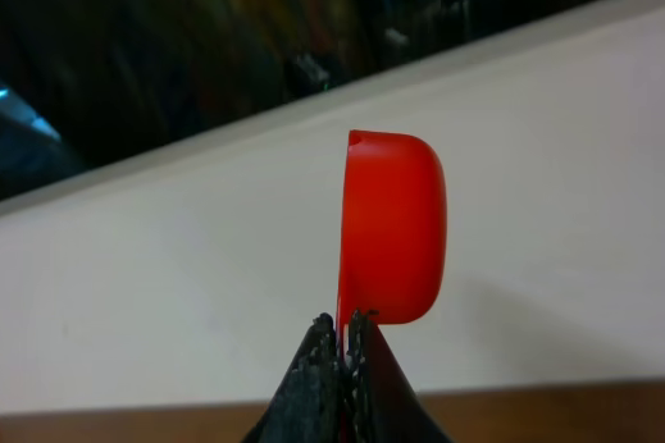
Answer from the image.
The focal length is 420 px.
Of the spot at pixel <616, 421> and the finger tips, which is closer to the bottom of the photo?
The spot at pixel <616, 421>.
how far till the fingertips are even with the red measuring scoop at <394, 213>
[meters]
0.024 meters.
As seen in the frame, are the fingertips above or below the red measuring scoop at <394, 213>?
Below.
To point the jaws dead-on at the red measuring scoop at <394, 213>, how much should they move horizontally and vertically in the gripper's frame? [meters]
Right 0.015 meters; up 0.027 meters.
